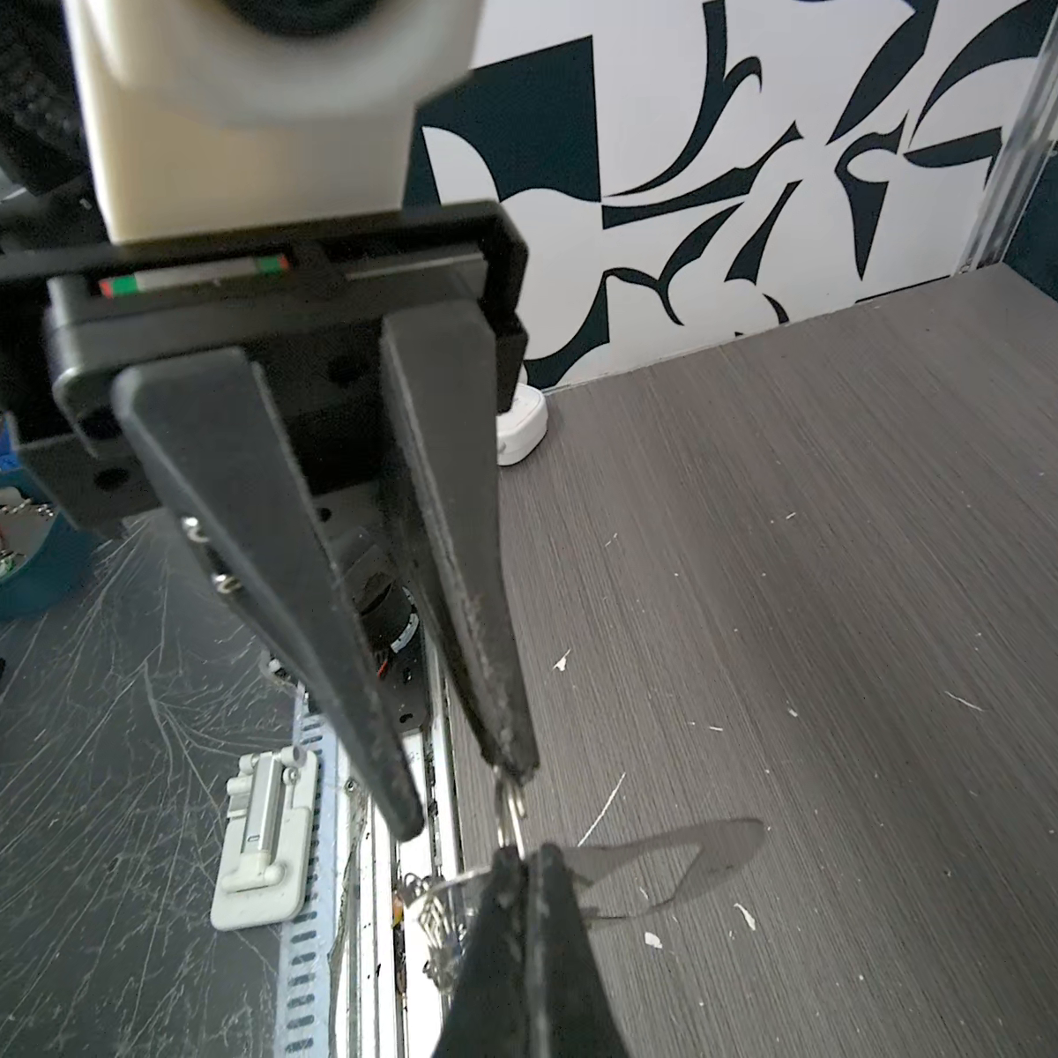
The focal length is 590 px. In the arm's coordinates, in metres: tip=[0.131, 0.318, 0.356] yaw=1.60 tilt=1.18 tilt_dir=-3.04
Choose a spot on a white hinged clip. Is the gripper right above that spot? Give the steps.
White hinged clip: pixel (263, 833)
Spot straight below the gripper: (623, 1020)
Gap right in the image ≈ -0.241 m
Gap up in the image ≈ 0.103 m
Image right, in the arm's axes = (cos(yaw), sin(yaw)) = (cos(1.60), sin(1.60)) = (-0.029, 1.000)
Image up, in the arm's axes = (-sin(yaw), cos(yaw)) = (-1.000, -0.029)
Move = gap right × image right + gap up × image up = -0.241 × (-0.029, 1.000) + 0.103 × (-1.000, -0.029) = (-0.096, -0.244) m
Goal = tip + move = (0.131, 0.318) + (-0.096, -0.244) = (0.035, 0.074) m
Distance to move = √((-0.096)² + (-0.244)²) = 0.262 m
Lined up (within 0.02 m)? 0.262 ≥ 0.02, so no
